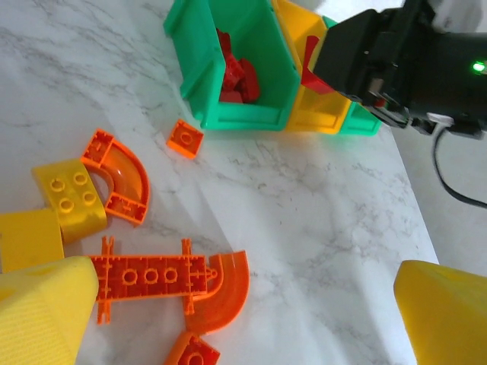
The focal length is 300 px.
Operator: Does moving the small square orange brick at (185,138) a short way to the right in the image take it farther from the rounded yellow four-stud brick at (72,194)?
Robot: yes
Operator: Numbering them 1 and 2 from the left in this photo, which gets number 1, the small square orange brick at (185,138) or the rounded yellow four-stud brick at (72,194)?
Robot: the rounded yellow four-stud brick
